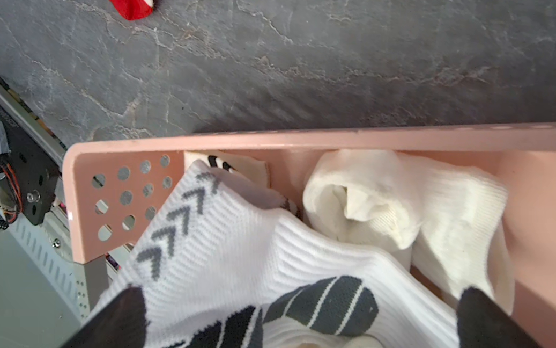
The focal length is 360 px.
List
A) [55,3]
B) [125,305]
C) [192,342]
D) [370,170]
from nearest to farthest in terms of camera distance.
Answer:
[125,305]
[370,170]
[192,342]
[55,3]

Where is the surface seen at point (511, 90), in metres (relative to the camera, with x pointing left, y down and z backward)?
(-0.113, -0.038, -0.165)

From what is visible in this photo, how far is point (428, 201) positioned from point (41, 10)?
0.377 m

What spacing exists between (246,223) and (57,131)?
11.93 inches

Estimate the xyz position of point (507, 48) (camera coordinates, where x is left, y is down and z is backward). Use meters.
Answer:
(-0.111, -0.056, -0.161)

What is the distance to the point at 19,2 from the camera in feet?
1.164

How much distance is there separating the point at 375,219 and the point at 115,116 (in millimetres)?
247

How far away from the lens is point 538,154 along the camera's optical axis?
6.48 inches

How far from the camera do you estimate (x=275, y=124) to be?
9.28 inches

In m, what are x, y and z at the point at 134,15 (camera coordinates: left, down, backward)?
(0.112, -0.116, -0.273)

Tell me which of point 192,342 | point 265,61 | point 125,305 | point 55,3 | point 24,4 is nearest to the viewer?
point 125,305

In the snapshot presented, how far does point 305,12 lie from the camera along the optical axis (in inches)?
8.14

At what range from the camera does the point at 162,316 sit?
150 millimetres

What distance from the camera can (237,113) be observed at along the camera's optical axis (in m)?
0.249

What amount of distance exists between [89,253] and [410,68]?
20.6cm

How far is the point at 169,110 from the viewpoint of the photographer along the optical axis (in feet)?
0.922

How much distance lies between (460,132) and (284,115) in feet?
0.447

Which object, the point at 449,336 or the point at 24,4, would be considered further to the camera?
the point at 24,4

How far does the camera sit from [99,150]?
0.195 metres

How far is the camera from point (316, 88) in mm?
215

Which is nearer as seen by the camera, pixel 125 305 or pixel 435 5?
pixel 125 305

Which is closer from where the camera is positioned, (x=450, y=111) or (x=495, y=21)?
(x=495, y=21)

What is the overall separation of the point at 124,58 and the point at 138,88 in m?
0.027
